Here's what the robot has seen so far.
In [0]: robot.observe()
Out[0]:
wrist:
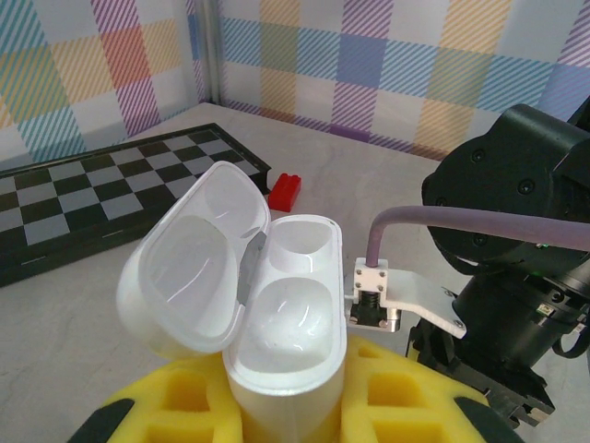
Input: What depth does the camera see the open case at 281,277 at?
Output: 3.0 inches, roughly.
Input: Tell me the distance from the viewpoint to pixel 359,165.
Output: 23.9 inches or so.
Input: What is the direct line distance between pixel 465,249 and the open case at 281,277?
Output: About 4.5 inches.
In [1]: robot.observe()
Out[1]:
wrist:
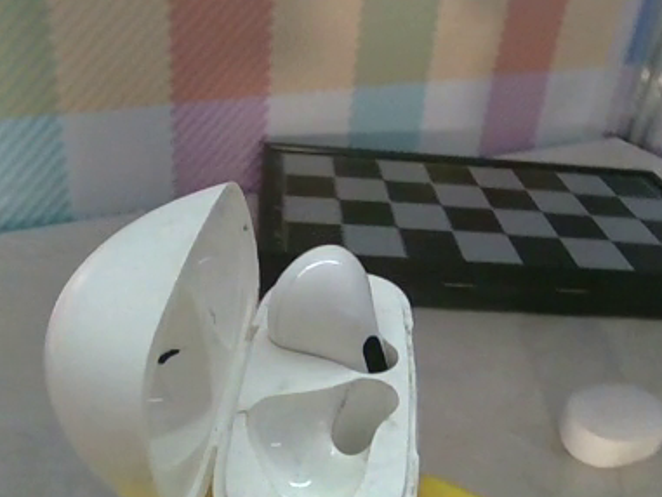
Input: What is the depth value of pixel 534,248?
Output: It's 18.9 inches away.
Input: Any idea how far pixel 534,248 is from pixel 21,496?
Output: Straight line: 13.9 inches.
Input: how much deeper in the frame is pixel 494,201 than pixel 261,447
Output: 18.8 inches.
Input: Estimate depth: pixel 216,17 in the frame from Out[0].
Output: Close to 29.9 inches.
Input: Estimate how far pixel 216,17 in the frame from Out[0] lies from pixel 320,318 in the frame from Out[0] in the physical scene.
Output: Somewhere around 33.1 inches.
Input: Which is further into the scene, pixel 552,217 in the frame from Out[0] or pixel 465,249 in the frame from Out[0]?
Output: It would be pixel 465,249 in the frame from Out[0].
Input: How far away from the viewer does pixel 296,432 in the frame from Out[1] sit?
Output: I'd say 2.7 inches.
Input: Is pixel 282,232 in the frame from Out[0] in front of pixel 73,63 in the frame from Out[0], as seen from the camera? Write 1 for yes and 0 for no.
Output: 1
